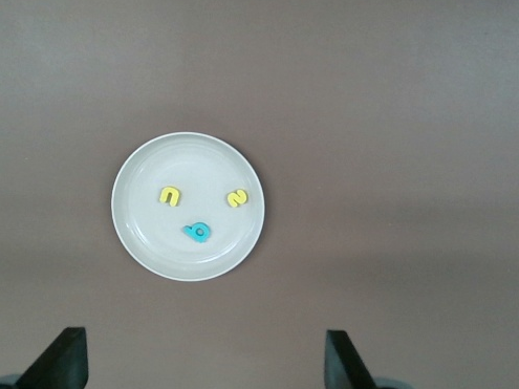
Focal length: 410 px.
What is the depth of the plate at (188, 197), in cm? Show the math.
Physical size ≈ 19.9 cm
Opposite edges: (111, 206), (263, 206)
Size in the image = 263 - 111 = 152 px
Distance from the camera = focal length · physical size / size in the image = 410 · 19.9 / 152 = 53.7 cm
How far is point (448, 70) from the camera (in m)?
0.509
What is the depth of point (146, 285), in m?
0.577
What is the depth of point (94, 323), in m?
0.590
